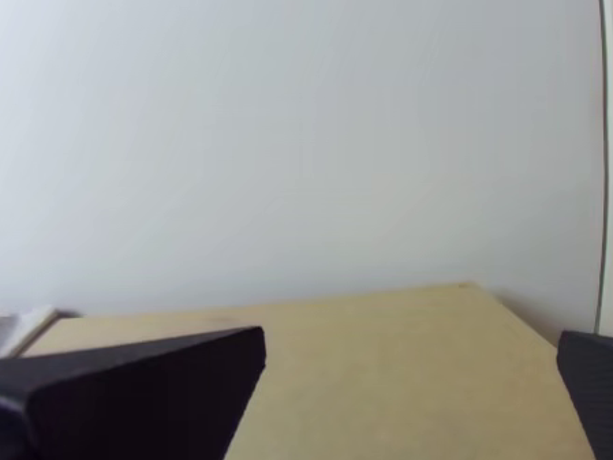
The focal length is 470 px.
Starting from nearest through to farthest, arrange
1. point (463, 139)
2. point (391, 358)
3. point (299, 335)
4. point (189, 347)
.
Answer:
point (189, 347) < point (391, 358) < point (299, 335) < point (463, 139)

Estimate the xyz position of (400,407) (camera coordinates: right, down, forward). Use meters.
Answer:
(0.066, 0.133, 0.329)

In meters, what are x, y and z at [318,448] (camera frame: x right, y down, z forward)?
(0.003, 0.147, 0.294)

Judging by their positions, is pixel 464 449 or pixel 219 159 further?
pixel 219 159

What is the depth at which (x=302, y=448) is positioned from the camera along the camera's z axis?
0.295 m

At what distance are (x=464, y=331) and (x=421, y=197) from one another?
0.715 ft

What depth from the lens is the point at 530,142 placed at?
591mm

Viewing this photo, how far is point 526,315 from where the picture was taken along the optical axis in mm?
653

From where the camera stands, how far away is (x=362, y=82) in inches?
22.08

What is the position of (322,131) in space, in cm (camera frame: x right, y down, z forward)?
(1.8, -12.1, 57.2)

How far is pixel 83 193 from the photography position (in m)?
0.566

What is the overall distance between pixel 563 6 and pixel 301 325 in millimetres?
563

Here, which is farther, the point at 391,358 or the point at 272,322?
the point at 272,322

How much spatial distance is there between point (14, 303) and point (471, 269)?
2.197ft

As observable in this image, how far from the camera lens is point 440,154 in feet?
1.927

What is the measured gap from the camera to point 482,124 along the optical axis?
58.1 centimetres

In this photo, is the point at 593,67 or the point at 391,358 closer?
the point at 391,358

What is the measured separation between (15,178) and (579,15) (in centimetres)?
82.9

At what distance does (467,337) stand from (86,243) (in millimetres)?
483

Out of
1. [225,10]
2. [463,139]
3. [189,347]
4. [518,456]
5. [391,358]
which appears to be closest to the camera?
[189,347]

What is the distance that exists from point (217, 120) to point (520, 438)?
47.1cm

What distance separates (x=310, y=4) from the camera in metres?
0.532

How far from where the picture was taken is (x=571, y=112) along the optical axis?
58.5 centimetres
